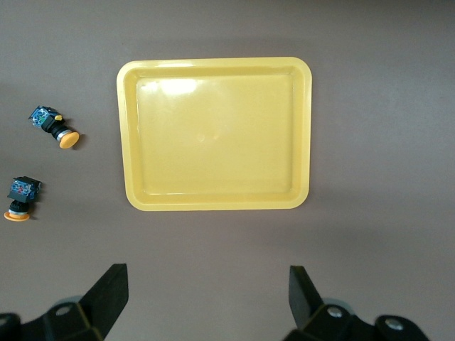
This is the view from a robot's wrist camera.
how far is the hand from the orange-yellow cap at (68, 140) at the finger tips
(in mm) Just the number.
442

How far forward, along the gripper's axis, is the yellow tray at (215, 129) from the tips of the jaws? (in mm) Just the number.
358

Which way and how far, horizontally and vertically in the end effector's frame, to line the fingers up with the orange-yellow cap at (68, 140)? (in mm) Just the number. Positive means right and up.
(-274, 78)

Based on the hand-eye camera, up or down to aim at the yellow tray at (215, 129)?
up

